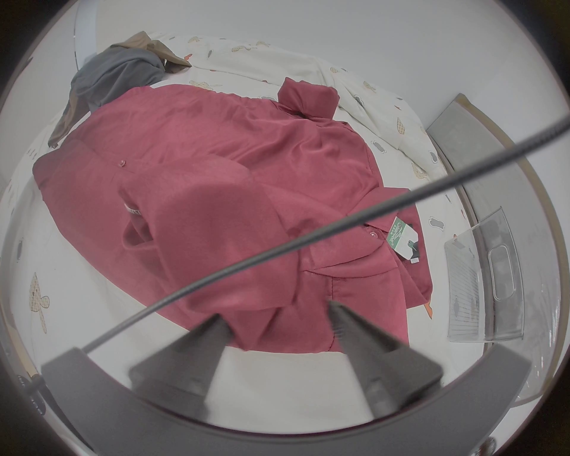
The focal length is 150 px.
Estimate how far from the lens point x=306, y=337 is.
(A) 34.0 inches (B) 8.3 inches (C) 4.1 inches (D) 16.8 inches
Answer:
C
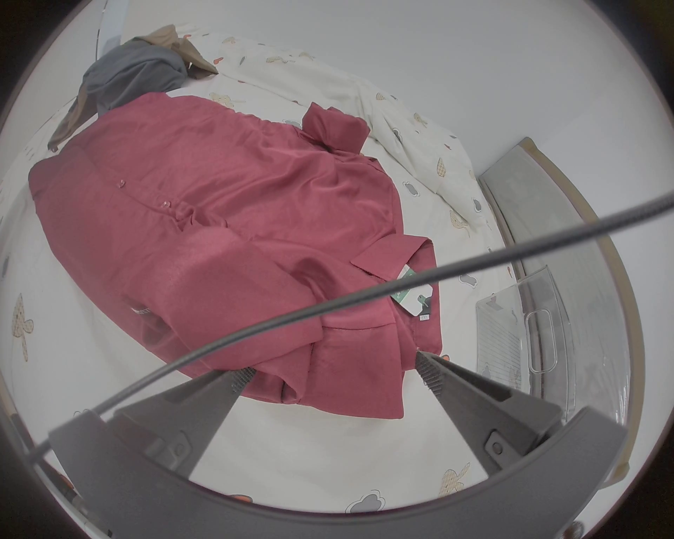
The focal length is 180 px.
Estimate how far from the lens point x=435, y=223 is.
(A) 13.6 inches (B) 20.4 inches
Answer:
A
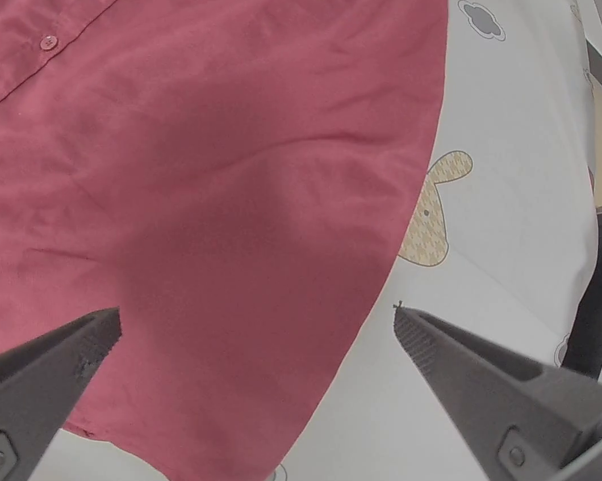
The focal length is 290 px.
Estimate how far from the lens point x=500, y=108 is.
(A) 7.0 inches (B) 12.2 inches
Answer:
A
